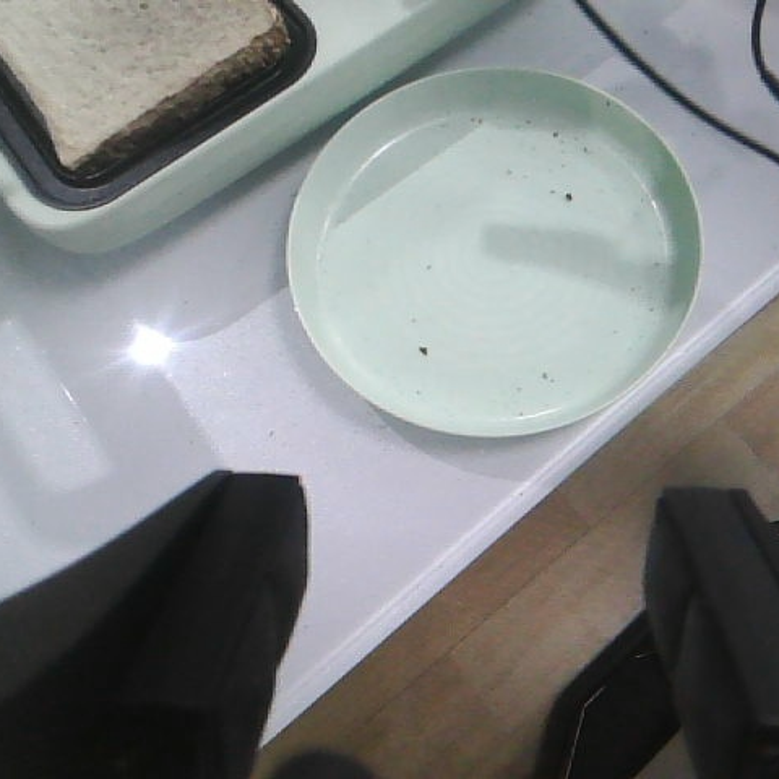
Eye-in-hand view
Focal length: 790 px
Input: Estimate the plate's real width, not how big it looks in the image. (Unit: cm)
Output: approximately 18.3 centimeters
Input: I want to know how far the plate is from the camera. (Unit: cm)
Output: approximately 37.1 centimeters
